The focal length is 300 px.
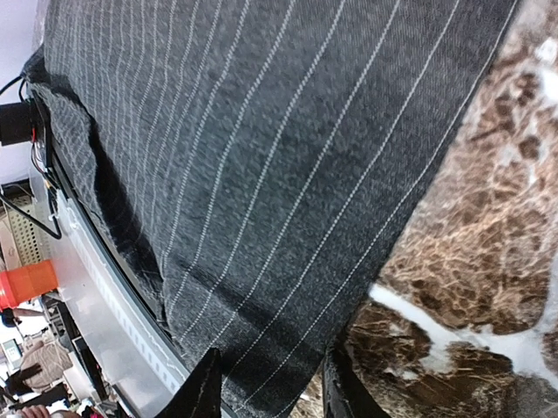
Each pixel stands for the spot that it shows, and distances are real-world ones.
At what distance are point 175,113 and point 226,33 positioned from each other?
4.1 centimetres

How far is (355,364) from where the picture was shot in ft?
0.31

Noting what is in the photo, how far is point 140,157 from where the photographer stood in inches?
5.51

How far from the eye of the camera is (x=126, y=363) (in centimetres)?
30.3

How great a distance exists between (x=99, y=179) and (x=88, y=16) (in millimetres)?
118

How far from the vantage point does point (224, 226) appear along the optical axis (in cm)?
10.9

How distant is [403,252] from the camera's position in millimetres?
74

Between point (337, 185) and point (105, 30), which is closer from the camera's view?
point (337, 185)

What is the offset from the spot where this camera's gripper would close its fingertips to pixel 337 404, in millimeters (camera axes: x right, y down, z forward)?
(18, 3, -23)

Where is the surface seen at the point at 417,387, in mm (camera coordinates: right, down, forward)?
(48, 59, 79)

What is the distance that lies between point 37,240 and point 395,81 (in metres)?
0.87

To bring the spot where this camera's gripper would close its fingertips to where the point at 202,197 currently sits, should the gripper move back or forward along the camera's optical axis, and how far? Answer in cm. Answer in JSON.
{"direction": "forward", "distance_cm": 1.9}

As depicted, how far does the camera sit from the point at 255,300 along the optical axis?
106 millimetres

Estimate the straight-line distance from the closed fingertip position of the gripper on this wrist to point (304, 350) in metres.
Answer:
0.01

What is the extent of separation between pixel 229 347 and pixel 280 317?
3.1 cm

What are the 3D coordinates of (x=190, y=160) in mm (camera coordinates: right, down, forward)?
(-31, -19, 113)

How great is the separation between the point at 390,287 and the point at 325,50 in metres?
0.07

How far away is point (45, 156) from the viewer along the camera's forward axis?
0.31 m

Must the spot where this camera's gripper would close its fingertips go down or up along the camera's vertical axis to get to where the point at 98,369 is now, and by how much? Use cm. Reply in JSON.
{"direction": "down", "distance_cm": 37.3}

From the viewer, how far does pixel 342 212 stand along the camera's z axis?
81 millimetres

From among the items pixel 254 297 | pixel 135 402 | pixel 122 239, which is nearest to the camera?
pixel 254 297

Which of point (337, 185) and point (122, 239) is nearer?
point (337, 185)

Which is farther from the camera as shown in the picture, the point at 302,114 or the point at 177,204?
the point at 177,204

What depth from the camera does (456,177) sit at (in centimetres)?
6.1

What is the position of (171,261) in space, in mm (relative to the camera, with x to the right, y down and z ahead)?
(-46, 24, 131)

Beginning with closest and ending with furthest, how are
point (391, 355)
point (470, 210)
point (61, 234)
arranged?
point (470, 210), point (391, 355), point (61, 234)

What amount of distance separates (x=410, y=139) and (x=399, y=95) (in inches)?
0.43
